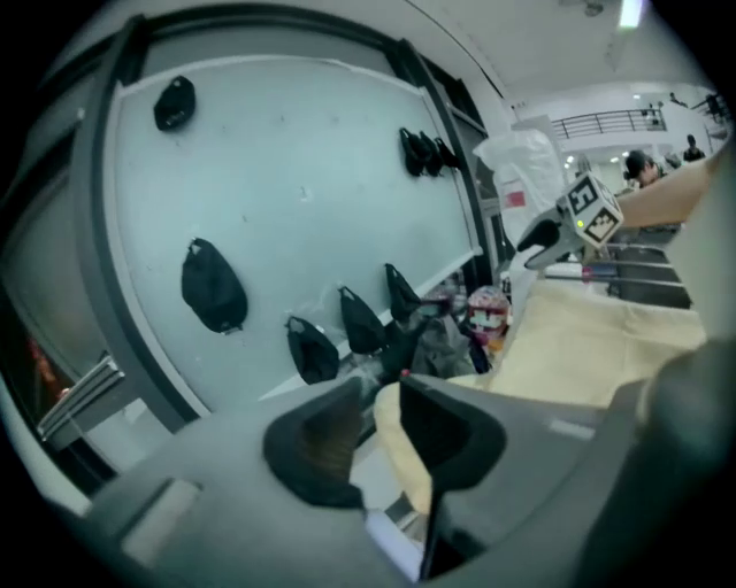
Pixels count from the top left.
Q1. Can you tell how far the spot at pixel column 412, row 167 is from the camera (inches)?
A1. 29.0in

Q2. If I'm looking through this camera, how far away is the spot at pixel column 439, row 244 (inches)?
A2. 36.5in

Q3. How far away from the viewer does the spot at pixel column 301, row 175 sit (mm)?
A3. 477mm

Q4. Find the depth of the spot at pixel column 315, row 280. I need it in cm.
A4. 54.3cm

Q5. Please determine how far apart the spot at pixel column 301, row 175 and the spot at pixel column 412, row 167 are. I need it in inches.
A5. 21.3in

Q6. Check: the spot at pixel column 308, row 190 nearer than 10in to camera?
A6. No

